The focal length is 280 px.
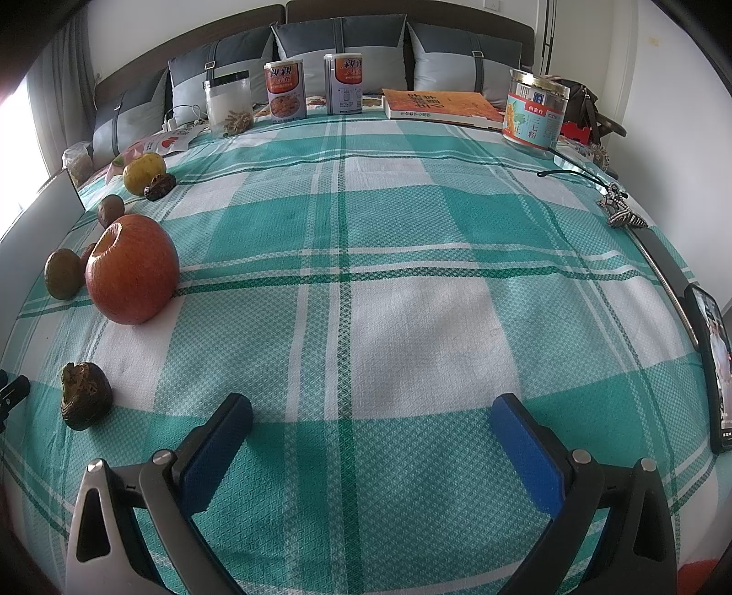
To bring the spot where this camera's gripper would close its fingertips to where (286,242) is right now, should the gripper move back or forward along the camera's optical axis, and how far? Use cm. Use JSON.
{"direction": "forward", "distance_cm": 4.3}

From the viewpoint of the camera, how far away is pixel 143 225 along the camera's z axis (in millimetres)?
116

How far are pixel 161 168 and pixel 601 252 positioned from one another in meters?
0.498

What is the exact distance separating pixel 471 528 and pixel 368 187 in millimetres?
231

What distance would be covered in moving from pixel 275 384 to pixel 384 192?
167 mm

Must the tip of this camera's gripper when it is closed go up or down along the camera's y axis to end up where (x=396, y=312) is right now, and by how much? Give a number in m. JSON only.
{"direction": "up", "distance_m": 0.037}

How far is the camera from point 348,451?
9.8cm

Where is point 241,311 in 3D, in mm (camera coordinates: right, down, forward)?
(-68, -2, 139)

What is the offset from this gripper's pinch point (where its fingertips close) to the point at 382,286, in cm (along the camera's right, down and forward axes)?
(0.5, -5.1, 1.9)

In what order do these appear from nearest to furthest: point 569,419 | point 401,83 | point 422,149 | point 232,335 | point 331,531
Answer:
point 331,531 → point 569,419 → point 232,335 → point 422,149 → point 401,83

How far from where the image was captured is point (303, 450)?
0.098m

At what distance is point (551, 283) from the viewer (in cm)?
15.0

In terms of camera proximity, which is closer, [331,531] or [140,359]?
[331,531]

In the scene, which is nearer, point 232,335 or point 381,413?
point 381,413

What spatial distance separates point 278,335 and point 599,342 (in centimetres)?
17.7

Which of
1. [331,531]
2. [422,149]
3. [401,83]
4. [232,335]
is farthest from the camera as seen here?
[401,83]

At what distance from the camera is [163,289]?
0.130 metres

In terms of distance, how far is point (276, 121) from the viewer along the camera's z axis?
1.234 ft

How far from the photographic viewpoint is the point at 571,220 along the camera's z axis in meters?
0.198

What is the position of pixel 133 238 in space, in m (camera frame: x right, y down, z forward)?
(-0.127, -0.041, 0.108)

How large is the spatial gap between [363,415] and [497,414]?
54 millimetres

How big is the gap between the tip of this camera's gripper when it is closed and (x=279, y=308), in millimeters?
63

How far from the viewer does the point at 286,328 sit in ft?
0.434

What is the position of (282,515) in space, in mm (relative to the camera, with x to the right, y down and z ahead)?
(-33, 74, 81)

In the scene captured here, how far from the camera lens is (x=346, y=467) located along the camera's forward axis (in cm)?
9.4

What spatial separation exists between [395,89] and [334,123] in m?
0.920
